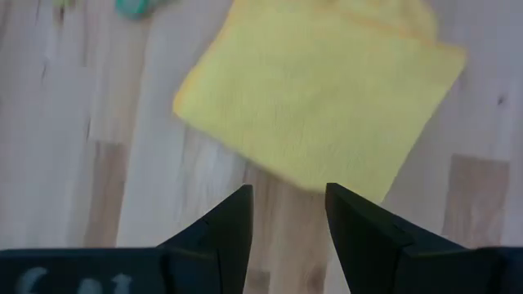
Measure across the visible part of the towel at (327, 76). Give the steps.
True size: about 17.4 cm
Edges: (228, 15), (420, 133)
Size in the image = sqrt((420 - 228)^2 + (133 - 15)^2) = 225 px
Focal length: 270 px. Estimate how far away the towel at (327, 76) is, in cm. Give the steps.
Depth = focal length * true size / size in the image = 270 * 17.4 / 225 = 20.9 cm
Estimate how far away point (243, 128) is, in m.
0.200
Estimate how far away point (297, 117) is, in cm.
19.9
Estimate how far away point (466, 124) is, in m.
0.212
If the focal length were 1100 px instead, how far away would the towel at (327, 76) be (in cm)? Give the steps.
Depth = focal length * true size / size in the image = 1100 * 17.4 / 225 = 85.1 cm
